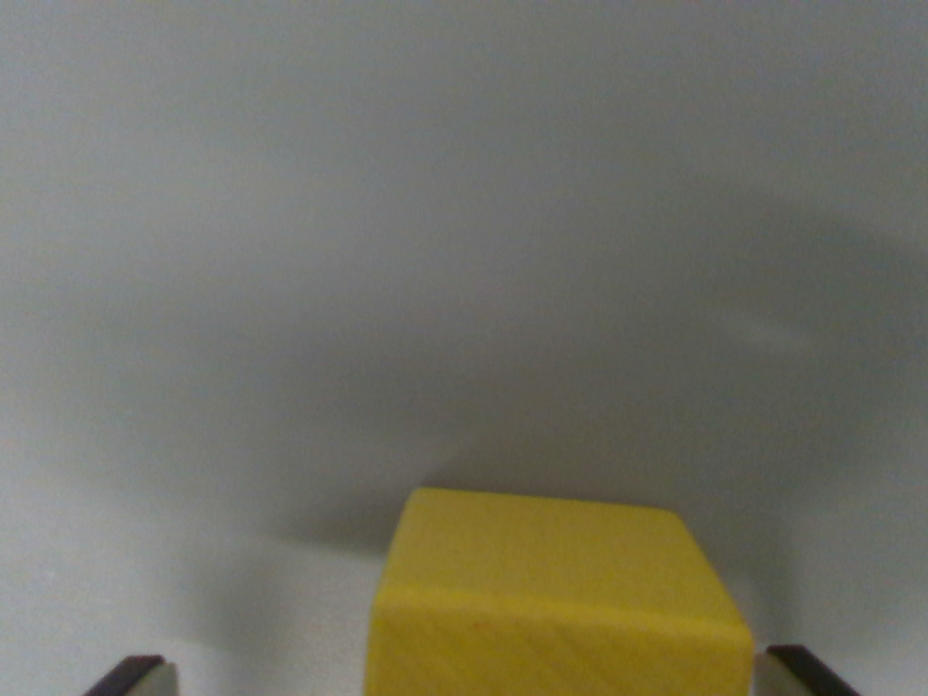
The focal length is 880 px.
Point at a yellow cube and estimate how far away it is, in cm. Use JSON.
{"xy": [511, 595], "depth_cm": 10.1}
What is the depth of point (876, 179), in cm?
13.0
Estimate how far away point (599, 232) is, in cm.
13.3
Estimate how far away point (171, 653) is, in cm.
14.6
